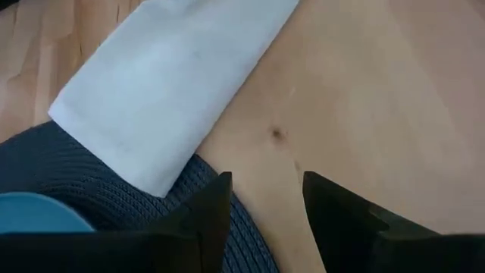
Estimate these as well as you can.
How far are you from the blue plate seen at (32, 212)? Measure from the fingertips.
About 18.5 cm
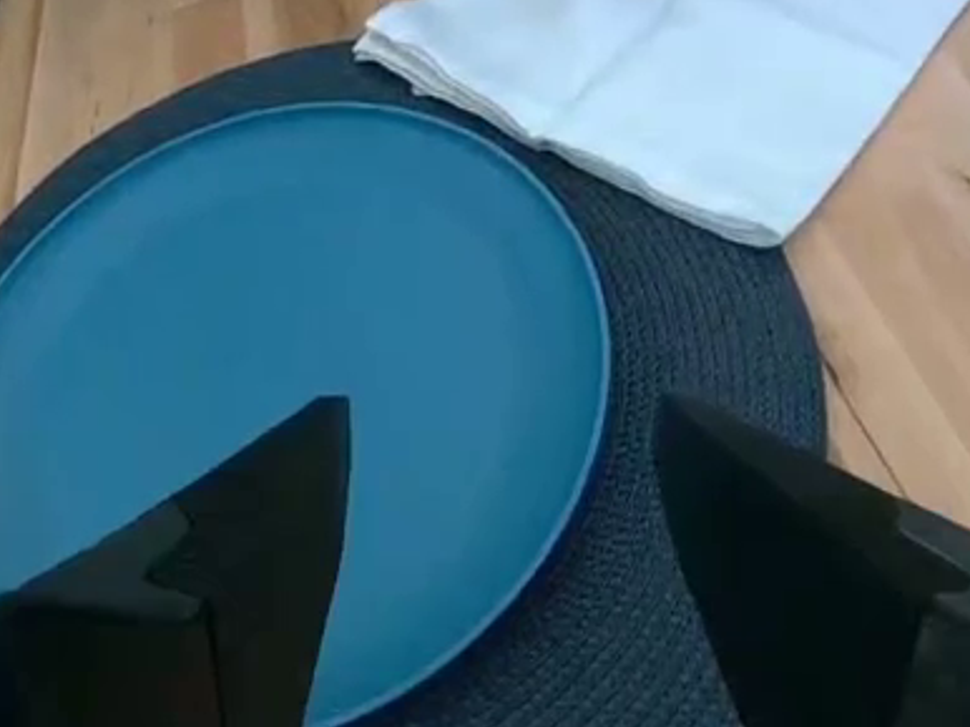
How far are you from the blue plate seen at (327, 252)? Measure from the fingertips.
About 25.0 cm
